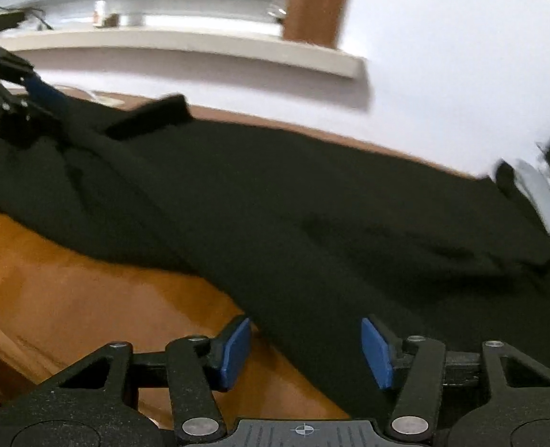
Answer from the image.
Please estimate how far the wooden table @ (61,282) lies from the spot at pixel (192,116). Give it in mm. 329
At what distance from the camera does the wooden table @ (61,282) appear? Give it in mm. 171
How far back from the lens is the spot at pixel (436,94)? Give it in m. 0.402
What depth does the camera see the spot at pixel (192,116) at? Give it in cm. 45.0
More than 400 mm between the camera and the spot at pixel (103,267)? no
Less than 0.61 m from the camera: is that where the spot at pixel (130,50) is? yes
